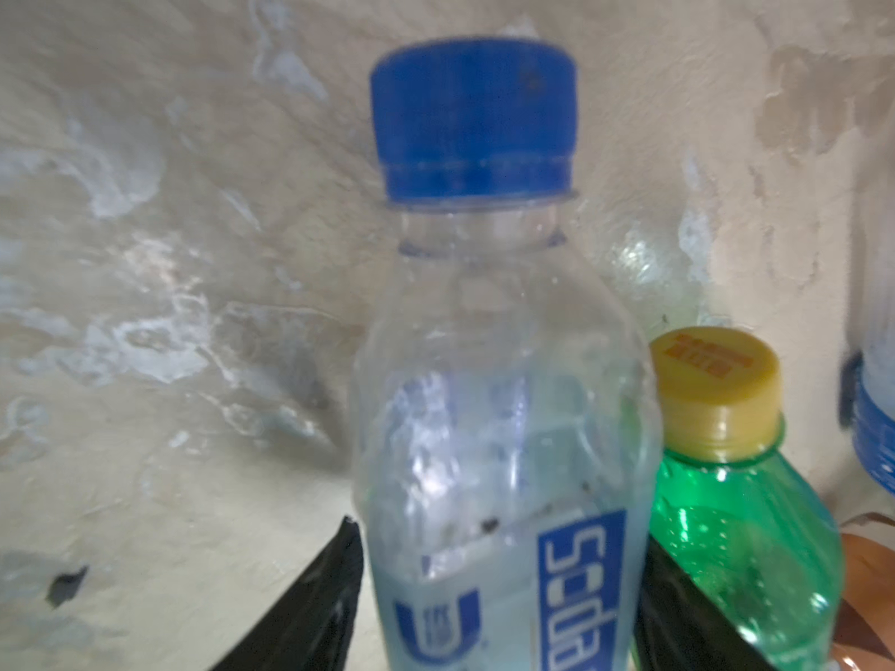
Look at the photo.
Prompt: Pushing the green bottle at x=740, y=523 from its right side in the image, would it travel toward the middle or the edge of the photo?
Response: the middle

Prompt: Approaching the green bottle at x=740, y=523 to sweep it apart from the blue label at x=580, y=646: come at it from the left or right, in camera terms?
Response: left

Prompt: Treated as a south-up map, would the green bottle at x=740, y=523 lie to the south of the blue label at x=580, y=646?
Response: yes

